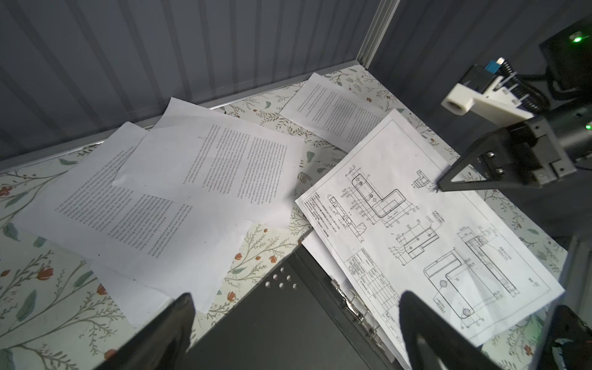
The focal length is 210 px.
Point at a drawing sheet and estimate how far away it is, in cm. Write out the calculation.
Pixel: (405, 236)
Endpoints: (365, 302), (480, 198)
Apparent span = √((480 − 365)² + (302 − 198)²) = 155 px
Real span ≈ 20.7 cm
Depth = focal length × real span ÷ apparent span = 210 × 20.7 ÷ 155 = 28.0 cm
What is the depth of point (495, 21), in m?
0.462
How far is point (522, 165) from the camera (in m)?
0.239
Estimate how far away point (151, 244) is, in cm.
31.1
